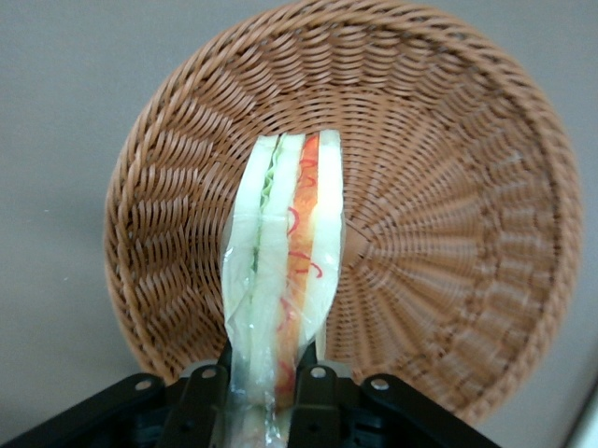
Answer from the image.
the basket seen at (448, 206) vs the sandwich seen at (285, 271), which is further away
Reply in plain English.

Looking at the basket seen at (448, 206) and the sandwich seen at (285, 271), the one further back is the basket.

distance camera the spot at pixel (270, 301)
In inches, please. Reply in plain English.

From the lens, the spot at pixel (270, 301) is about 5.5 in away.

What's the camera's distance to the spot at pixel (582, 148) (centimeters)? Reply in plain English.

The range from the camera to the spot at pixel (582, 148) is 27.9 cm.

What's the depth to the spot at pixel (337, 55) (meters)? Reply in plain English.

Along the camera's viewing axis, the spot at pixel (337, 55) is 0.221 m out.

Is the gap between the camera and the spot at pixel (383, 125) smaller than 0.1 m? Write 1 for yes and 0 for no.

0

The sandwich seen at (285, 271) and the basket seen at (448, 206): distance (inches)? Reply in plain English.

The distance from the sandwich seen at (285, 271) to the basket seen at (448, 206) is 6.4 in.

